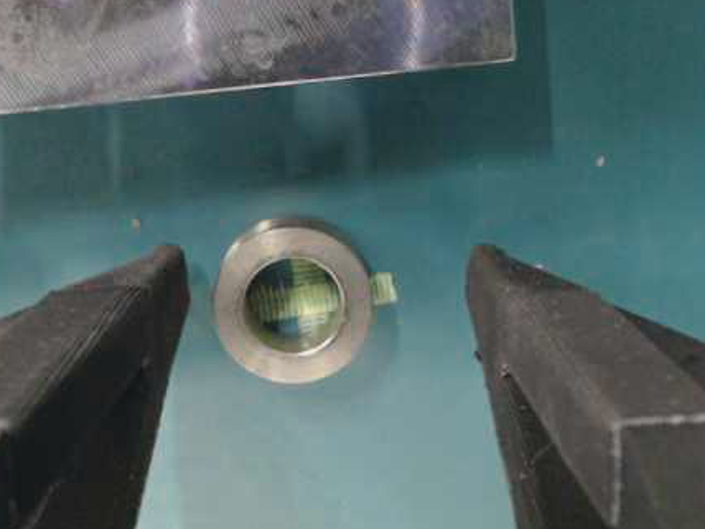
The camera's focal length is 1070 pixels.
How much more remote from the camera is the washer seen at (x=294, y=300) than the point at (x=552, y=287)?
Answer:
Something like 1.5 inches.
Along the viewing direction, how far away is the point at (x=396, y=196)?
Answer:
Estimated at 6.7 inches.
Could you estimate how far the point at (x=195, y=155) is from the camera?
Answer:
The point at (x=195, y=155) sits about 6.5 inches away.
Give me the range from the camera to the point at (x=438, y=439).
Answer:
Its depth is about 7.0 inches.
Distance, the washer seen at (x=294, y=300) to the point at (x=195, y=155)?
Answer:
Just about 1.1 inches.
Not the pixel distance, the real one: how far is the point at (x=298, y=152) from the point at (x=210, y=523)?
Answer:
Looks like 2.5 inches.
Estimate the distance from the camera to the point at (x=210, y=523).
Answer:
Maybe 7.1 inches.
